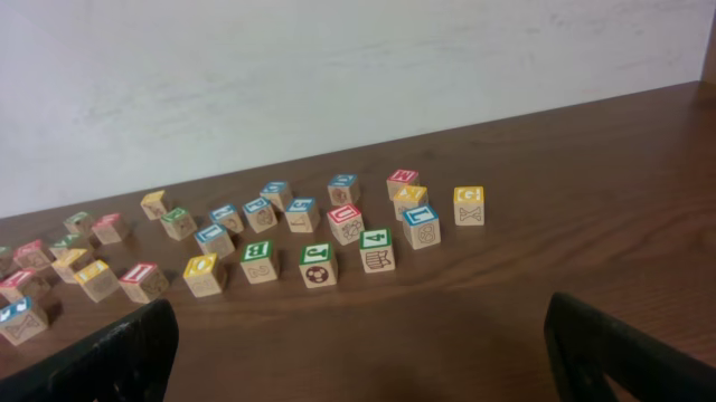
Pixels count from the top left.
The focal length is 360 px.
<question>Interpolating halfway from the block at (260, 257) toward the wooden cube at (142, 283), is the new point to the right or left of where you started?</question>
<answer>left</answer>
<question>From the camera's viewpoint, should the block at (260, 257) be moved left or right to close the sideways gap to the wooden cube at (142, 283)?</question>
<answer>left</answer>
